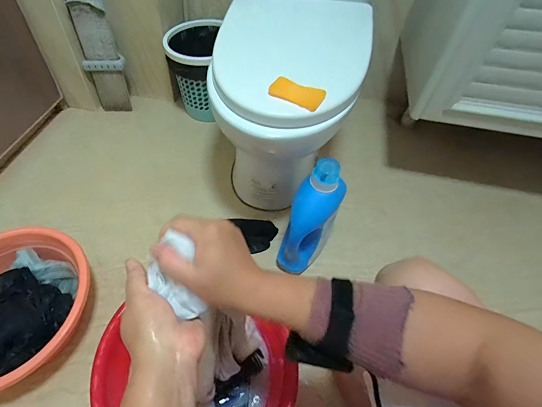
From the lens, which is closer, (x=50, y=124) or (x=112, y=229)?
(x=112, y=229)

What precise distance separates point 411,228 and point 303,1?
703 mm

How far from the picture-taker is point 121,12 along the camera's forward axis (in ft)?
3.189

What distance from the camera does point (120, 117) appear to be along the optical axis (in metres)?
1.102

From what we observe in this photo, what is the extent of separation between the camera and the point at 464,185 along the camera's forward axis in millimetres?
1087

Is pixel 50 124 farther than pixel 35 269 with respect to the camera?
Yes

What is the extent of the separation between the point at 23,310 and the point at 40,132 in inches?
27.50

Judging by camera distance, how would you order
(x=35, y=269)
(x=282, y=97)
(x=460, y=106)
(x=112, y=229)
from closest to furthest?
(x=282, y=97)
(x=35, y=269)
(x=460, y=106)
(x=112, y=229)

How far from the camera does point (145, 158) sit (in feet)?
3.316

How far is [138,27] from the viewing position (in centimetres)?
99.7

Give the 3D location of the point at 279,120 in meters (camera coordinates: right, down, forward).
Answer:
(0.013, -0.157, 0.608)

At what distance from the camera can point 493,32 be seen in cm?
70.3

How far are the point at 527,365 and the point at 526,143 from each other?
801mm

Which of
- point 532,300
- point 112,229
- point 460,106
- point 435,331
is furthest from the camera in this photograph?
point 532,300

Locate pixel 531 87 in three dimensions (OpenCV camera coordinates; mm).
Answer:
(560, -255, 757)

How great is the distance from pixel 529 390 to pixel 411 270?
0.579 feet

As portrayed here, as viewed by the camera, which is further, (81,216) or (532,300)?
(532,300)

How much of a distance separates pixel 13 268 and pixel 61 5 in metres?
0.754

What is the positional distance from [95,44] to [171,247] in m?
0.954

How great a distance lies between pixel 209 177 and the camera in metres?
0.978

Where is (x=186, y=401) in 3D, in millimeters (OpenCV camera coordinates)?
(-74, 168, 285)

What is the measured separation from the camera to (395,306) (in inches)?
12.87

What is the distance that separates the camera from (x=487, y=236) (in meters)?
1.077
